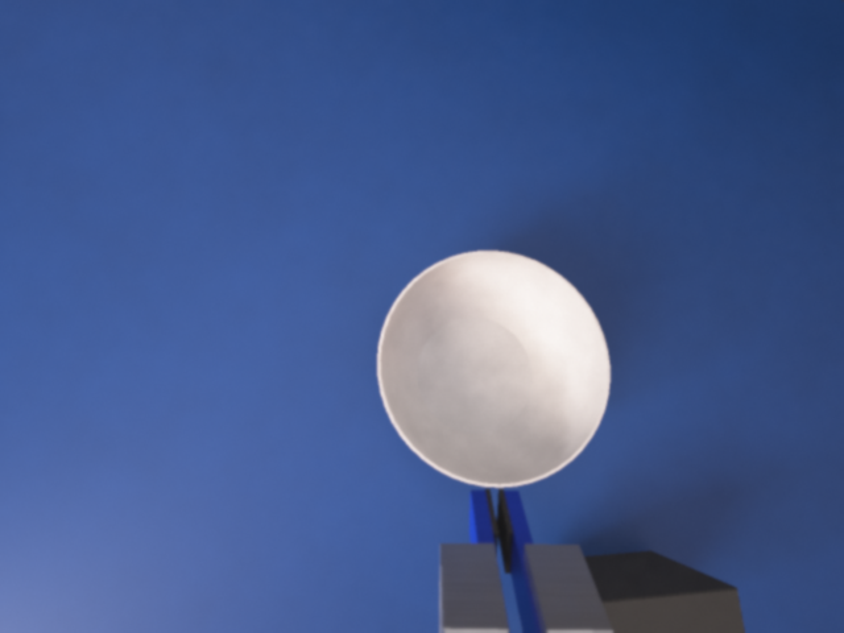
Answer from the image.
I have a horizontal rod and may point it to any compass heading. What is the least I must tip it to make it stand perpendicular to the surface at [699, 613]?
Approximately 90 deg
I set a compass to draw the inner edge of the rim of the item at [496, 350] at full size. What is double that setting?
Approximately 0.124 meters
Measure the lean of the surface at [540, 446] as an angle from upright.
Approximately 26 deg
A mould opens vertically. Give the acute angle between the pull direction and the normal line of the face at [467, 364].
Approximately 0 deg
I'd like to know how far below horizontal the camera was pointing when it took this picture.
Approximately 76 deg
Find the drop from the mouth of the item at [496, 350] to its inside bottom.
Approximately 0.055 meters
